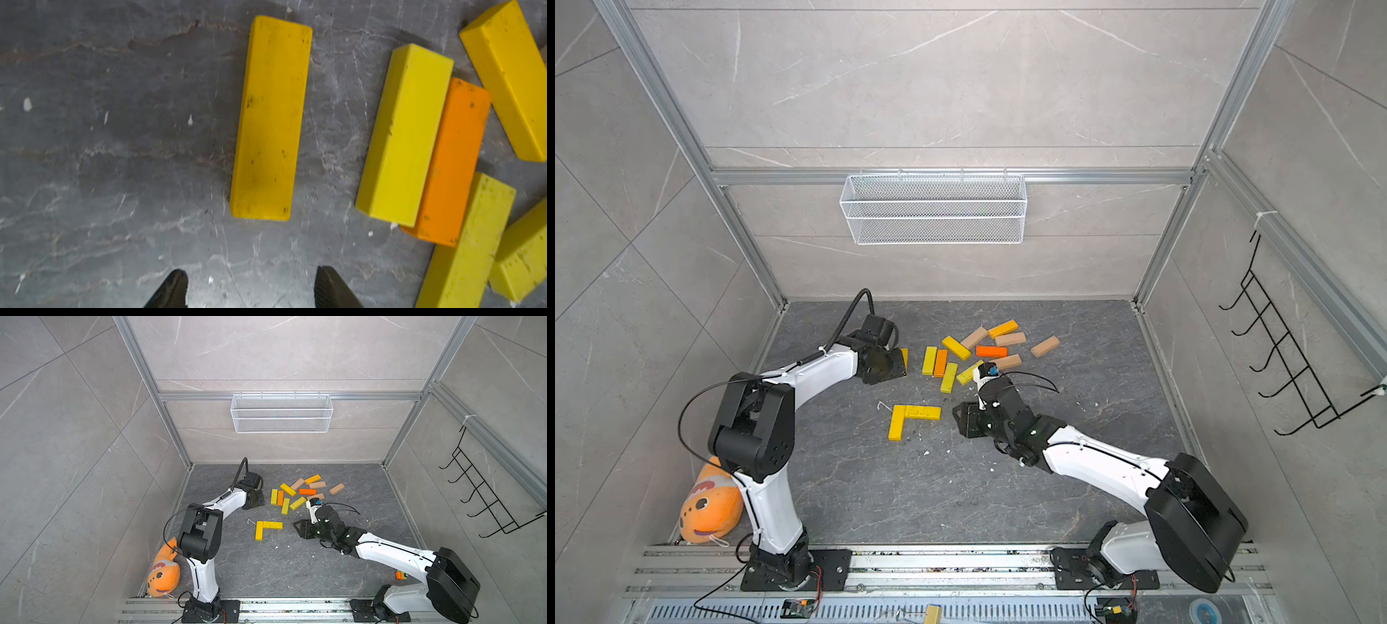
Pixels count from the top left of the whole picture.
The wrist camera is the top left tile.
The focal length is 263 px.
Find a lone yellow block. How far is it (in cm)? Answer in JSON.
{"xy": [268, 117], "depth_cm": 12.7}
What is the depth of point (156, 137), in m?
0.131
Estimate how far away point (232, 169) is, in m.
0.139
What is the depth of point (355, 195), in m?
0.154
